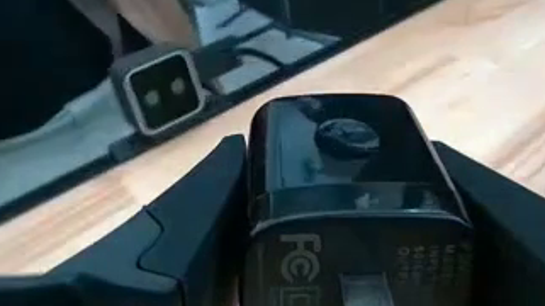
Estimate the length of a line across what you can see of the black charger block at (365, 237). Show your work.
Real span ≈ 2.8 cm
Endpoints: (250, 237), (472, 237)
Span in the image = 472 − 250 = 222 px
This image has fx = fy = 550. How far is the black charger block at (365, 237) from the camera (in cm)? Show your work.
Depth = focal length × real span ÷ span in the image = 550 × 2.8 ÷ 222 = 6.9 cm
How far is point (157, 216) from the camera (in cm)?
7.2
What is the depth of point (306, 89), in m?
0.38
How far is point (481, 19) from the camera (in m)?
0.43
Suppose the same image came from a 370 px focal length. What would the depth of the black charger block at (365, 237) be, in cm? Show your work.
Depth = focal length × real span ÷ span in the image = 370 × 2.8 ÷ 222 = 4.7 cm
